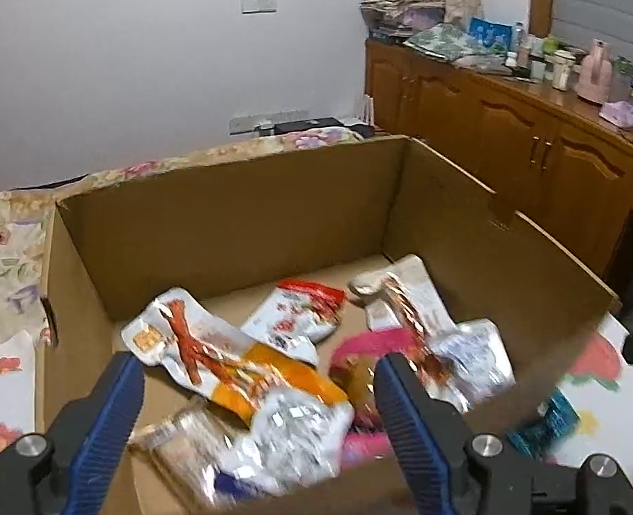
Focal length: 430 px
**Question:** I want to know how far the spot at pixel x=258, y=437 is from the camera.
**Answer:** 23.9 centimetres

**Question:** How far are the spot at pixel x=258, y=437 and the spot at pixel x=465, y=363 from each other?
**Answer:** 15.0 centimetres

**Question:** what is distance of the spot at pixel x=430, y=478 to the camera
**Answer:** 7.6 centimetres

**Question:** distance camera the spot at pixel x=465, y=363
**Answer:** 28.4 centimetres

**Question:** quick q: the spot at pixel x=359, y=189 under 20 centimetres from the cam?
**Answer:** No

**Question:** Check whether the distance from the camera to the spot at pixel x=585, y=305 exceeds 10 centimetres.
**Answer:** Yes

